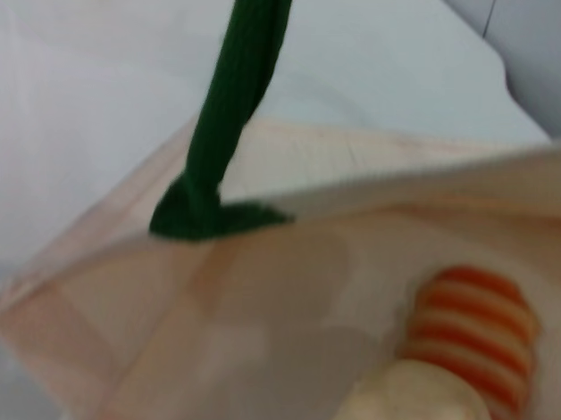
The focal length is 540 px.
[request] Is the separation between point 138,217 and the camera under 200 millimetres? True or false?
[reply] false
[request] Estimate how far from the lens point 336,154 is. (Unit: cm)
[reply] 40.9 centimetres
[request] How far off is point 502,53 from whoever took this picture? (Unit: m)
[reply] 0.485 metres
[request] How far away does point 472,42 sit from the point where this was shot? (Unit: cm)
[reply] 48.8 centimetres
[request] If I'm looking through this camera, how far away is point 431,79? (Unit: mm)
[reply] 460 millimetres
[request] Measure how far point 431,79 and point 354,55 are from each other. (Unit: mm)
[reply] 72 millimetres
